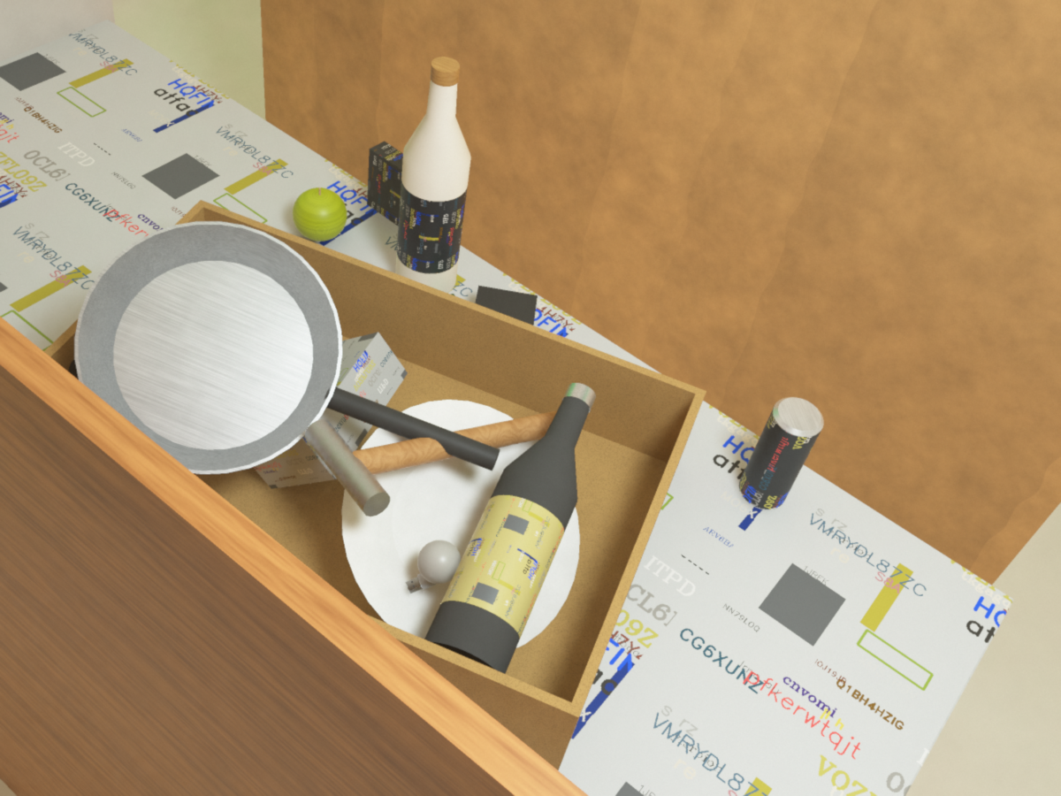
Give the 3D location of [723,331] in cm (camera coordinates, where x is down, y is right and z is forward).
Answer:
(-10.1, 29.1, 166.9)

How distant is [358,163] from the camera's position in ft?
6.560

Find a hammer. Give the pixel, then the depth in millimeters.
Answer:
(406,454), 1016 millimeters

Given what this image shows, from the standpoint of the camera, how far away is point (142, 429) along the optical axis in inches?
40.86

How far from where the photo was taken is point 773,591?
1.144 meters

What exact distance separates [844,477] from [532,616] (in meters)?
0.770

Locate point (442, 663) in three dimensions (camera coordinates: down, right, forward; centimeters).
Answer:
(21.9, -7.3, 91.4)

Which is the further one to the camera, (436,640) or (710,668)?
(710,668)

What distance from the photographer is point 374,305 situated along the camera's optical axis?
1.240 meters

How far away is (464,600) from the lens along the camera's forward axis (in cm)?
94.5

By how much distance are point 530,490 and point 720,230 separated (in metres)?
0.705

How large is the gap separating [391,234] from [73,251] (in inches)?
15.09

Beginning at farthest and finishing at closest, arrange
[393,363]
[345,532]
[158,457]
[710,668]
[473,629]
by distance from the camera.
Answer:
[393,363]
[710,668]
[345,532]
[473,629]
[158,457]

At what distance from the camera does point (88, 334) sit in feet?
3.347

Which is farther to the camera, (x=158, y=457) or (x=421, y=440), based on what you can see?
(x=421, y=440)

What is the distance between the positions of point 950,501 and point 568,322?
0.636 meters

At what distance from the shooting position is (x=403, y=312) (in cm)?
123.0

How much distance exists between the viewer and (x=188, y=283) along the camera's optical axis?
1076mm
